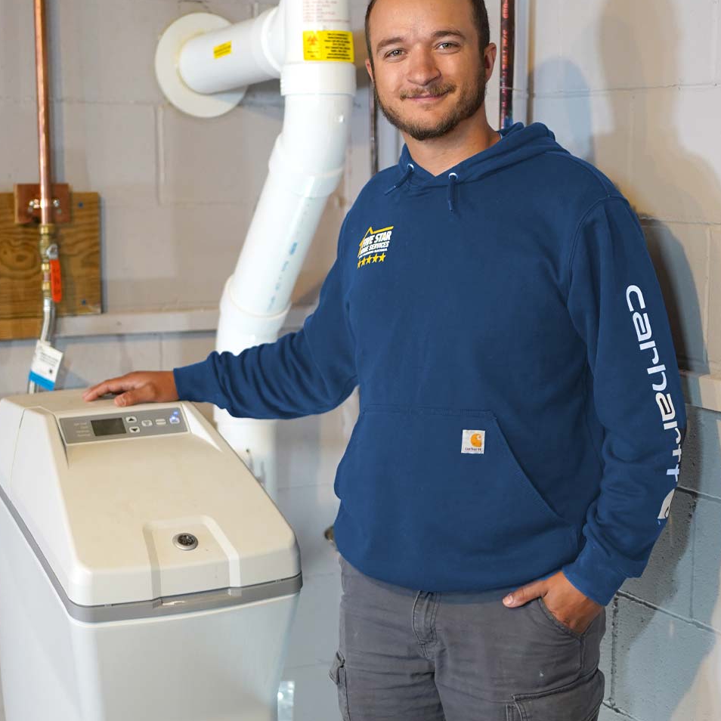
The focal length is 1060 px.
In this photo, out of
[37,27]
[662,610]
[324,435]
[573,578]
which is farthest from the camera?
[324,435]

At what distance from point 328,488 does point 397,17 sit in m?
1.16

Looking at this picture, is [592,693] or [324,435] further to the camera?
[324,435]

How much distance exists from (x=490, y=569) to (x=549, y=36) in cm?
86

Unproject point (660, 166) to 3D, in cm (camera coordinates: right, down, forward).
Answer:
(42, -27, 148)

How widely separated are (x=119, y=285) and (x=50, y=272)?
0.54 feet

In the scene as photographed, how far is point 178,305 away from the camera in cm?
210

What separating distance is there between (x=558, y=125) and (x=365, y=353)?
0.52 metres

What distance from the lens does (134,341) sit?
6.72ft

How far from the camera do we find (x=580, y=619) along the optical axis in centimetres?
129

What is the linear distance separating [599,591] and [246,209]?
1.17 metres

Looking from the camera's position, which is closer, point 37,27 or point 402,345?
point 402,345

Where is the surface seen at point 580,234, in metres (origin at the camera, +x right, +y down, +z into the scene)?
(0.26, -0.15, 1.25)

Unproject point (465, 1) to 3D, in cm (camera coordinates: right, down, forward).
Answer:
(14, -46, 137)

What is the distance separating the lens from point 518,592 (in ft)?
4.26

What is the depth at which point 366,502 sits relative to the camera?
1.40 metres

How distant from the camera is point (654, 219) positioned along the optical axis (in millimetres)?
1500

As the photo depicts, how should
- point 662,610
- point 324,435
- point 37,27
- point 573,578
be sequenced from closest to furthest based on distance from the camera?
point 573,578 < point 662,610 < point 37,27 < point 324,435

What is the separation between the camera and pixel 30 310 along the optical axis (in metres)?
1.96

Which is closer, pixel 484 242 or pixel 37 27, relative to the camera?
pixel 484 242

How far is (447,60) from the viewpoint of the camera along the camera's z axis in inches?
53.4

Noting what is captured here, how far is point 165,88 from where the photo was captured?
2.02 m

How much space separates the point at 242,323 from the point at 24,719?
2.47 feet
